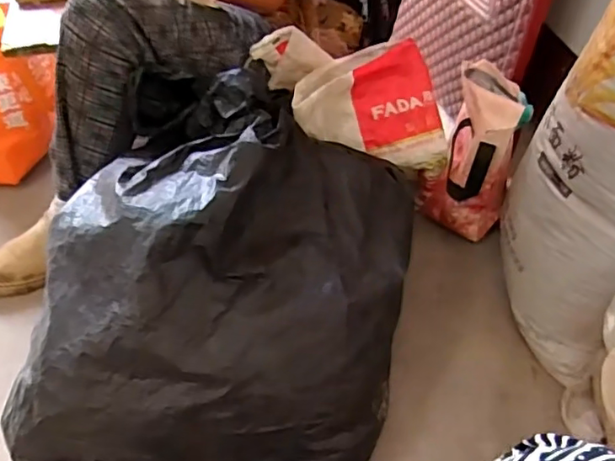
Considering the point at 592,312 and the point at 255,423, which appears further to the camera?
the point at 592,312

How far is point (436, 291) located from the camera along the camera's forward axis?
1013 millimetres

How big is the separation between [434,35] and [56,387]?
107.0 cm

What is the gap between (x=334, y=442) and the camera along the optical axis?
0.643 metres

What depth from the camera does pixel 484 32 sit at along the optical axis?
113.1 cm

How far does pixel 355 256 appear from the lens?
29.16 inches

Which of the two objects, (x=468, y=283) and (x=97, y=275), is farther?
(x=468, y=283)

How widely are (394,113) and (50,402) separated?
64.3 centimetres

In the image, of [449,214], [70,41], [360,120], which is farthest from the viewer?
[449,214]

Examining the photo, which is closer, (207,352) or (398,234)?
(207,352)

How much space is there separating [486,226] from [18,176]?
3.002ft

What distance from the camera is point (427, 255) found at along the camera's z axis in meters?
1.070

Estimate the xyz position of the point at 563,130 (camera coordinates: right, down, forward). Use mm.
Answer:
(337, -131, 753)

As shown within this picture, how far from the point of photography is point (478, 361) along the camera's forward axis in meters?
0.891

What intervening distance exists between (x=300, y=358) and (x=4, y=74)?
0.809m

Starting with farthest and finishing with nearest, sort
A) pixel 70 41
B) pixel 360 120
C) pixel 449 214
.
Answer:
1. pixel 449 214
2. pixel 360 120
3. pixel 70 41

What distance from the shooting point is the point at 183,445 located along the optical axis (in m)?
0.614

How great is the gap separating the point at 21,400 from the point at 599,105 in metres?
0.750

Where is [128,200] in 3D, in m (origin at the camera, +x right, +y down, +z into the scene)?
(-0.198, -0.033, 0.631)

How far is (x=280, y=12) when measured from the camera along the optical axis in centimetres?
93.5

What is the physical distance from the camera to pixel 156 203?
63.0 cm

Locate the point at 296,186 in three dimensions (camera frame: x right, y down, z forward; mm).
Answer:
(-15, -60, 772)

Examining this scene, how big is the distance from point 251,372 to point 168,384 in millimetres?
89
